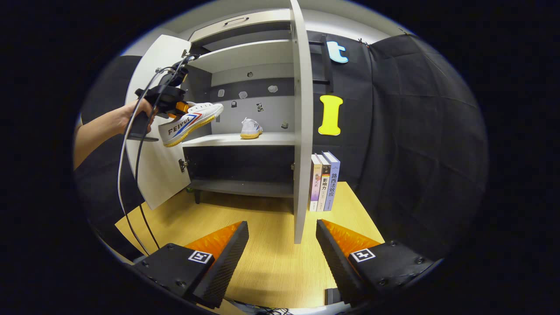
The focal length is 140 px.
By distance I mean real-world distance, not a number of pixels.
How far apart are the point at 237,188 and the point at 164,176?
30.6 centimetres

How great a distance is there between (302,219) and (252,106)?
2.157 feet

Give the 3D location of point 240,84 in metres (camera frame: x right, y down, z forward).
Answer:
(-0.216, -0.473, 0.633)

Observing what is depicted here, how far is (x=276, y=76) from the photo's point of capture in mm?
602

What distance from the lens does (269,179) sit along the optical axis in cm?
61.2

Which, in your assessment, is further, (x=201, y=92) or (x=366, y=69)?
(x=366, y=69)

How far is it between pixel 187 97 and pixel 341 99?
2.915 ft

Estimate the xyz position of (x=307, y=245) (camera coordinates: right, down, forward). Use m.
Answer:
(0.089, 0.318, 0.379)

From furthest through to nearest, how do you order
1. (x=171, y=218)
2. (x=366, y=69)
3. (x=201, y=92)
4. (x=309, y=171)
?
(x=366, y=69) → (x=201, y=92) → (x=171, y=218) → (x=309, y=171)

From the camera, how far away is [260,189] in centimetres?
52.5

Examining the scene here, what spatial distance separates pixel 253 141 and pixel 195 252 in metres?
0.411

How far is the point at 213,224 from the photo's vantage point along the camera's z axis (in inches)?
18.39

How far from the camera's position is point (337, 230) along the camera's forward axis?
10.9 cm

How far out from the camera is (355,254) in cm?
6.2

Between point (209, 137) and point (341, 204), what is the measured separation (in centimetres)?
72.3

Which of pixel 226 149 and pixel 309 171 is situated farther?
pixel 226 149

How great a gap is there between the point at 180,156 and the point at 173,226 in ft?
1.139

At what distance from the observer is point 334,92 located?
76.2 cm

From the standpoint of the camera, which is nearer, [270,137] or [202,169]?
[270,137]

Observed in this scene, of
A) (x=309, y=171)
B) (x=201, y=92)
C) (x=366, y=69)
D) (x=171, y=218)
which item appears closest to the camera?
(x=309, y=171)

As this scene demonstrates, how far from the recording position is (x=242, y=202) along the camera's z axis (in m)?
0.638

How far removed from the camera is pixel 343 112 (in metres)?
0.810

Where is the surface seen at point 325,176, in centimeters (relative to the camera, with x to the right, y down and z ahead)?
(17.2, 6.9, 51.1)
